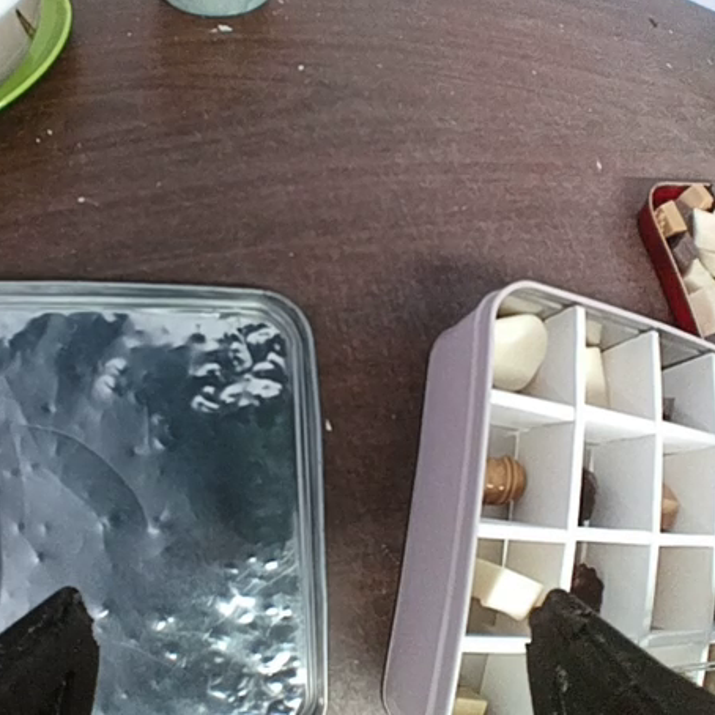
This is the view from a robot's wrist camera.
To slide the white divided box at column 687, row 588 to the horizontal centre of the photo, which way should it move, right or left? left
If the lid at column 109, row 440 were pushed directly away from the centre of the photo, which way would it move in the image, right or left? left
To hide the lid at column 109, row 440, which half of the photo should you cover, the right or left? left
